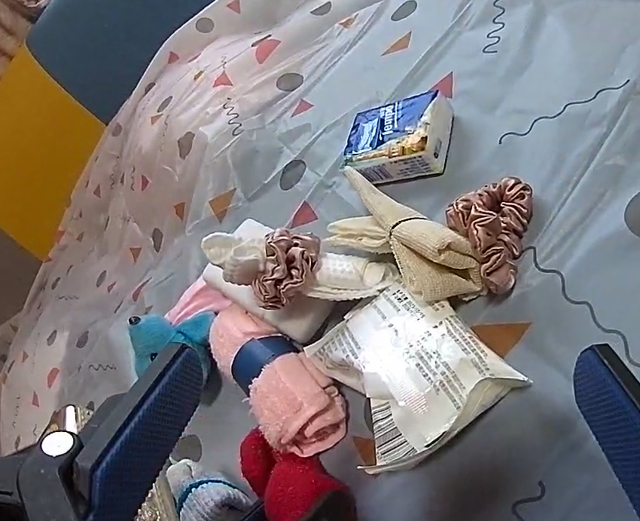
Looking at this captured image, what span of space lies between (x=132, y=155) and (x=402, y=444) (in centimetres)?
59.3

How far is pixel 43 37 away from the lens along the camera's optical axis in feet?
2.63

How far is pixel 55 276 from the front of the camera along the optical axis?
88.8cm

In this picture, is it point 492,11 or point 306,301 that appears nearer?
point 306,301

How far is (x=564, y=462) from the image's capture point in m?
0.16

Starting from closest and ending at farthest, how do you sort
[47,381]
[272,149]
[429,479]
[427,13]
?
[429,479]
[427,13]
[272,149]
[47,381]

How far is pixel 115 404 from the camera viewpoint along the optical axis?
92 mm

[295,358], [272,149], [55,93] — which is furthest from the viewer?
[55,93]

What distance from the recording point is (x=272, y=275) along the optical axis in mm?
256

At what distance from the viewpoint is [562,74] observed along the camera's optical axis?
24.6cm

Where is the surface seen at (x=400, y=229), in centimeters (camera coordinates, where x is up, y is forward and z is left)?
(1.5, 23.0, -4.0)

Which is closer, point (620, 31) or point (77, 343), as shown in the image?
point (620, 31)

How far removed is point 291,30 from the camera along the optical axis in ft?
1.72

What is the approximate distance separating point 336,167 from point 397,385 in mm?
212

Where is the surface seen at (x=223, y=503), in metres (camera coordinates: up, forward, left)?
(-0.142, 0.242, 0.060)

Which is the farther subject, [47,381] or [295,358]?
[47,381]

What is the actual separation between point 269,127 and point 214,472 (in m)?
0.33

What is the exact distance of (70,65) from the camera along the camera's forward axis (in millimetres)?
829

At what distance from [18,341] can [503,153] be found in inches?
37.36

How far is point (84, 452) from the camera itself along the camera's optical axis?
76mm

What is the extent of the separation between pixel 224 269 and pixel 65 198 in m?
0.89

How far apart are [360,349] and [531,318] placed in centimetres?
8.5

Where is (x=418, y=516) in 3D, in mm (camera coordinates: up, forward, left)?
(-127, 198, -43)
